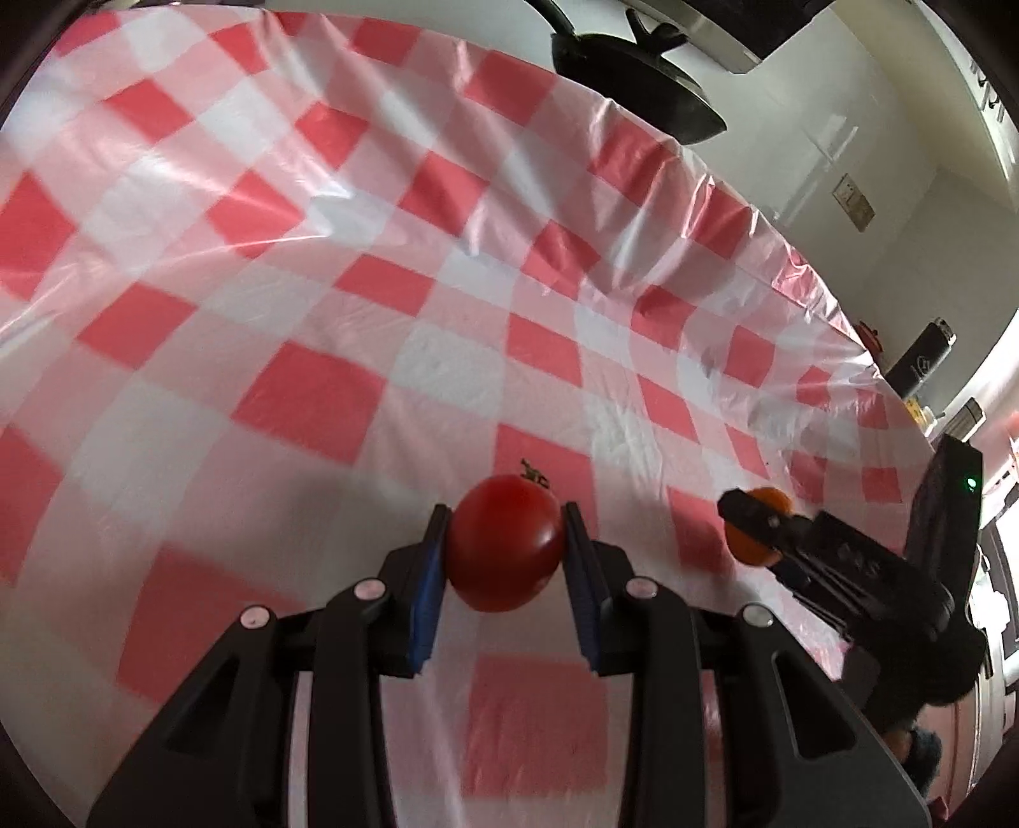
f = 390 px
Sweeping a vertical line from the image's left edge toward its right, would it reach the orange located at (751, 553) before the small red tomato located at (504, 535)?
no
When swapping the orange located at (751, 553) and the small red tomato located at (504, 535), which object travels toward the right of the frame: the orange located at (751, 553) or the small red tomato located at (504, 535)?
the small red tomato
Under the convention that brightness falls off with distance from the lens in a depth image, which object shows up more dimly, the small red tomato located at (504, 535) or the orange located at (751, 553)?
the orange
